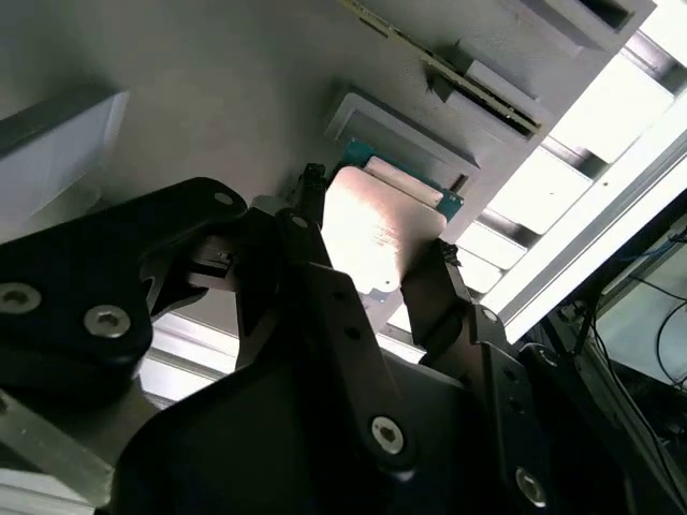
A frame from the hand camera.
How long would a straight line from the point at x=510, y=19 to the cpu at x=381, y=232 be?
81 mm

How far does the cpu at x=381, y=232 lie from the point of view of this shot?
144 mm

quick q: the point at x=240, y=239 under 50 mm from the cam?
no

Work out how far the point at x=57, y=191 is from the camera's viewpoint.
137 mm

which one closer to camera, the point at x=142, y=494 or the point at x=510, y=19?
the point at x=142, y=494

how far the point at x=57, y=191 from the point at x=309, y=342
111 mm

